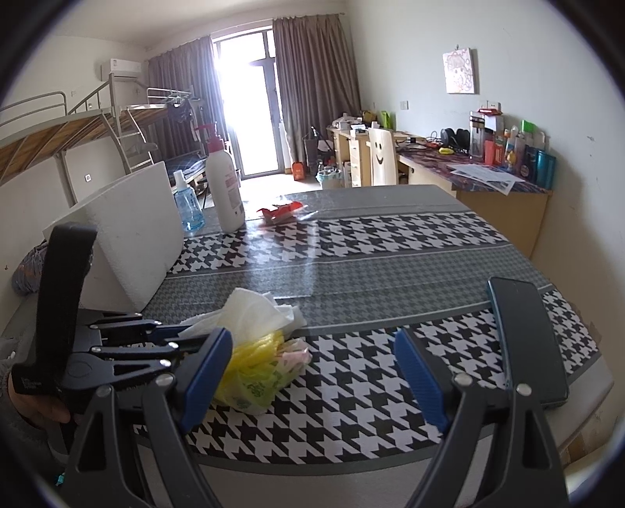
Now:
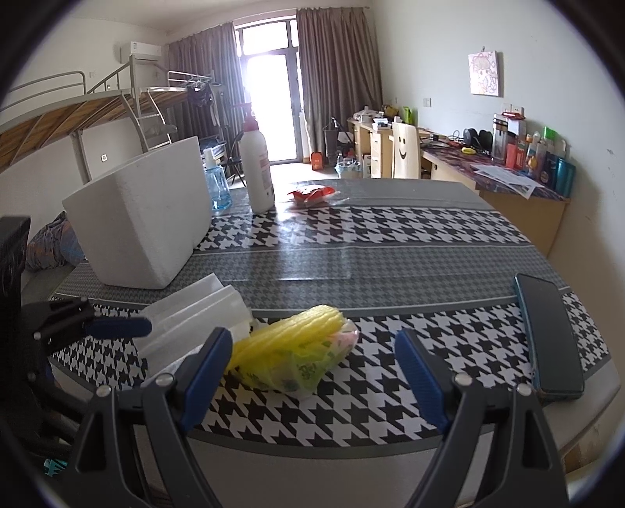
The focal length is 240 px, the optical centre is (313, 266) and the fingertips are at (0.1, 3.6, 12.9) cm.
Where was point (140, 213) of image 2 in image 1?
[109, 243]
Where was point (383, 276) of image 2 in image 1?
[345, 291]
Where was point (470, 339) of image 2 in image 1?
[435, 352]
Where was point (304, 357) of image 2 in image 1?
[251, 377]
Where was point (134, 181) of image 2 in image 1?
[103, 212]
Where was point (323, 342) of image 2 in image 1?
[272, 362]
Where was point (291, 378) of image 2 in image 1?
[241, 400]
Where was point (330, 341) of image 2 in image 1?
[277, 360]
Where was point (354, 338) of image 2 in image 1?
[304, 358]
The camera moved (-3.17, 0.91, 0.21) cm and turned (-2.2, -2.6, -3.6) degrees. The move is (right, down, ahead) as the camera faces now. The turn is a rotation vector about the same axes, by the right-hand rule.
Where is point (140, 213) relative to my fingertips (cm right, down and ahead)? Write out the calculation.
In image 1: (109, 243)
Lens distortion: too large to triangulate
Depth ~ 20.7 cm
Right of the camera ~ -18.9 cm
Down from the camera ~ -5.8 cm
From the fingertips = (right, down, depth) - fingertips = (-18.9, -5.8, 20.7) - (0.1, 3.6, 12.9) = (-19.0, -9.4, 7.8) cm
Between the fingers? no
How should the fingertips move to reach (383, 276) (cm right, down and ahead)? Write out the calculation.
In image 1: (345, 291)
Lens distortion: too large to triangulate
Depth ~ 25.3 cm
Right of the camera ~ 7.6 cm
Down from the camera ~ 1.1 cm
From the fingertips = (right, down, depth) - fingertips = (7.6, 1.1, 25.3) - (0.1, 3.6, 12.9) = (7.5, -2.5, 12.4) cm
Between the fingers? no
